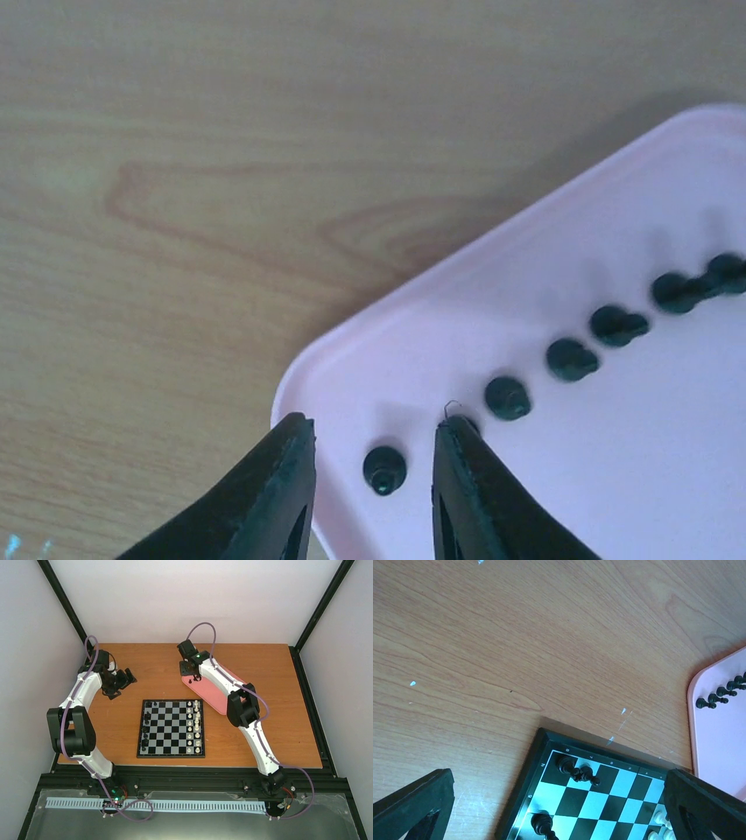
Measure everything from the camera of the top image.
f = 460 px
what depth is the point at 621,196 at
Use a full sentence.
From the viewpoint of this photo, the point at 621,196 is 17.5 centimetres away.
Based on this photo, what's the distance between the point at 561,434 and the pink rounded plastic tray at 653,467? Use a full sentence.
The point at 561,434 and the pink rounded plastic tray at 653,467 sit about 3.4 centimetres from each other.
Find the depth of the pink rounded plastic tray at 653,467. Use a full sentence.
From the lens, the pink rounded plastic tray at 653,467 is about 16.2 centimetres away.
